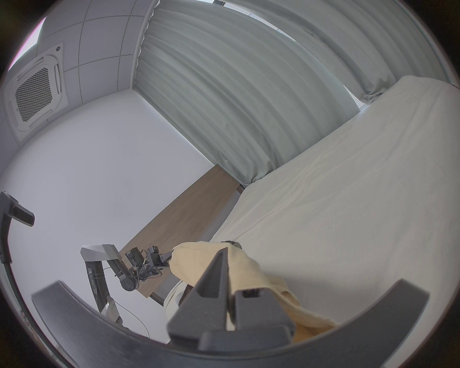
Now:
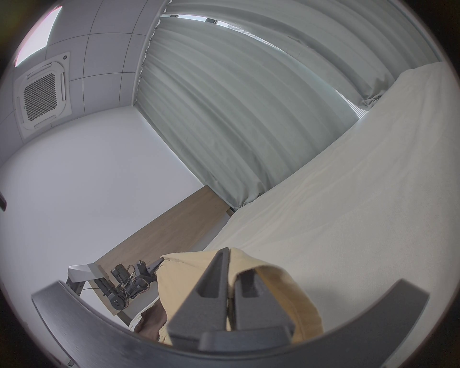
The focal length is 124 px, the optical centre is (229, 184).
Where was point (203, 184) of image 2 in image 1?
[213, 163]
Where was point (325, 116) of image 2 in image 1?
[331, 106]
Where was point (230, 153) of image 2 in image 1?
[242, 134]
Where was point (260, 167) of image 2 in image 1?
[270, 147]
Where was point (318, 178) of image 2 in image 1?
[325, 160]
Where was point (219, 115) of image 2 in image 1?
[231, 97]
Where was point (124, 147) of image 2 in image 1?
[131, 132]
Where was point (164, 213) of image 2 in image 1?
[183, 193]
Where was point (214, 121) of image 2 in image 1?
[226, 104]
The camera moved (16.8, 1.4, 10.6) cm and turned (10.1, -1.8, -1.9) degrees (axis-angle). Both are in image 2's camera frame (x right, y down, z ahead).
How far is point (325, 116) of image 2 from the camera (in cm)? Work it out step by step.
Same point in image 1: (331, 106)
Lens distortion: too large to triangulate
Depth: about 62.8 cm
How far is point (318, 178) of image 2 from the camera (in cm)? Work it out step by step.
Same point in image 1: (325, 160)
Lens distortion: too large to triangulate
Depth: about 46.9 cm
